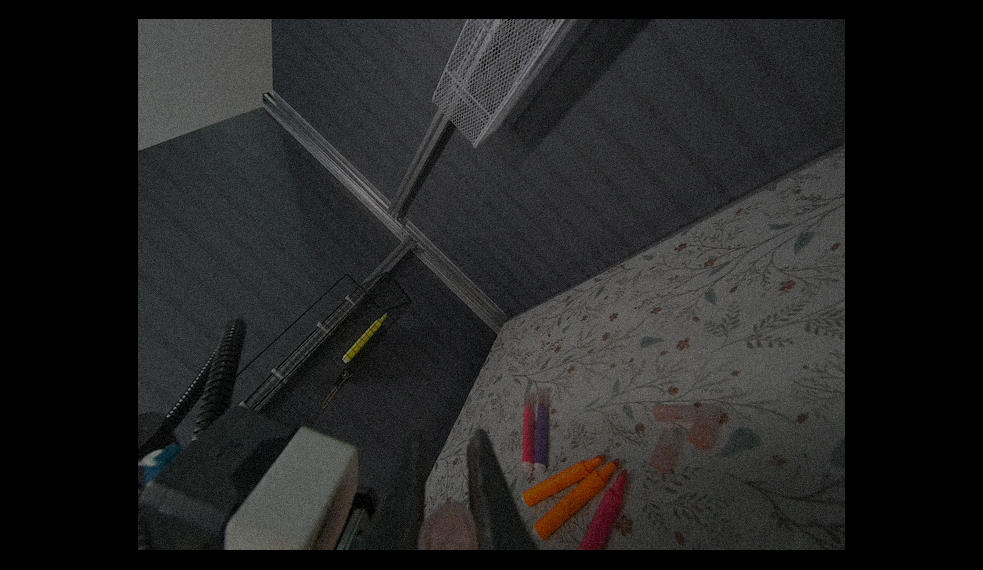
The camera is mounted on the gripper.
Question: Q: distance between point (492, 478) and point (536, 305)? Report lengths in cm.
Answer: The distance is about 77.8 cm.

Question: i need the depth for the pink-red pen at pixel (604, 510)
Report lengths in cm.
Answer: About 31.1 cm from the camera.

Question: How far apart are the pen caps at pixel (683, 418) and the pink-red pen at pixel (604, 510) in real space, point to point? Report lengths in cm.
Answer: My estimate is 11.3 cm.

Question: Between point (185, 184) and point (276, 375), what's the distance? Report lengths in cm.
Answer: Roughly 47.2 cm in a straight line.

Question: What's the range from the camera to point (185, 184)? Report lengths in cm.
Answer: 58.0 cm from the camera.

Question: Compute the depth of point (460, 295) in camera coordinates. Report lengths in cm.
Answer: The depth is 91.9 cm.

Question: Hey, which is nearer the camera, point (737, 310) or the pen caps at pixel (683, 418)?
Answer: That's the pen caps at pixel (683, 418).

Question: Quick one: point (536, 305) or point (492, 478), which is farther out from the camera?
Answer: The more distant is point (536, 305).

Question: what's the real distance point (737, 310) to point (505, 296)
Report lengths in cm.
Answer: About 58.9 cm apart.

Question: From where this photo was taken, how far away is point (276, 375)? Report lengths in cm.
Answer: Close to 55.0 cm.

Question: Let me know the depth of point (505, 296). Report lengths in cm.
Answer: I'd estimate 91.5 cm.

